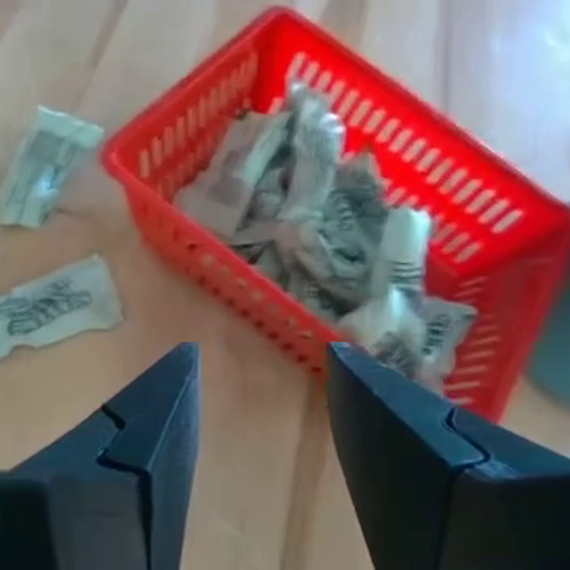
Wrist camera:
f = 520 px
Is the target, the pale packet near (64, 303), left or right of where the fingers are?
Left, that's it.
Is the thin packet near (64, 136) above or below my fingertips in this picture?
The thin packet near (64, 136) appears above the fingertips in the picture.
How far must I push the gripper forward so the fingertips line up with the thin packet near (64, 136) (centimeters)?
Roughly 12.7 cm.
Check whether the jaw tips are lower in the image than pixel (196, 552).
No.
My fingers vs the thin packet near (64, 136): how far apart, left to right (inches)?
3.1 in left, approximately.
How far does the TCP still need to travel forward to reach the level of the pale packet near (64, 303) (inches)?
Around 3.2 in to go.
